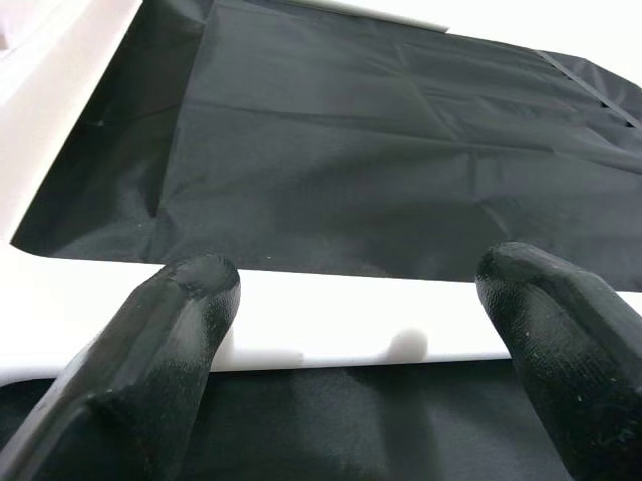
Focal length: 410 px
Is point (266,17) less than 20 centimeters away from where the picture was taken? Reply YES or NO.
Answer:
NO
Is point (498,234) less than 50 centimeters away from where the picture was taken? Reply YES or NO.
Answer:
YES
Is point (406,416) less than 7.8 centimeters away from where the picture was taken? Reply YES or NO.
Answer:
NO
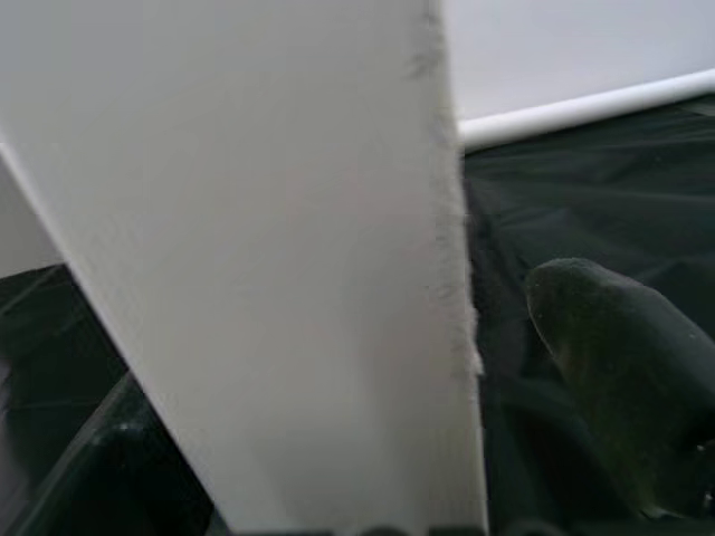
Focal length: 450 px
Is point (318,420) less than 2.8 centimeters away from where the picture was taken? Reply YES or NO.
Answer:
NO
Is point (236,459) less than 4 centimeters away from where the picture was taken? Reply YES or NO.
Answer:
NO
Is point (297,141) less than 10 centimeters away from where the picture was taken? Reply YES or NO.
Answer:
YES
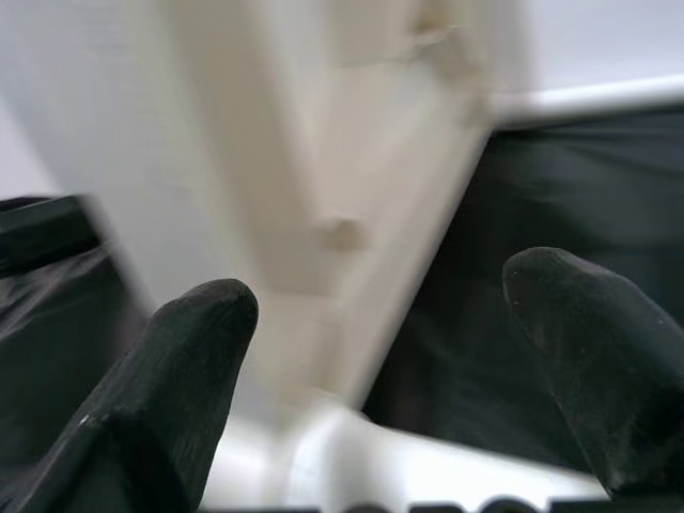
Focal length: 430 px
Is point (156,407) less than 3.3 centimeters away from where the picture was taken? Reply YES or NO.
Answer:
NO
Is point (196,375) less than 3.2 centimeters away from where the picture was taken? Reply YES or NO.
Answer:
NO
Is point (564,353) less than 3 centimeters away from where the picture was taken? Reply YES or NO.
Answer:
NO
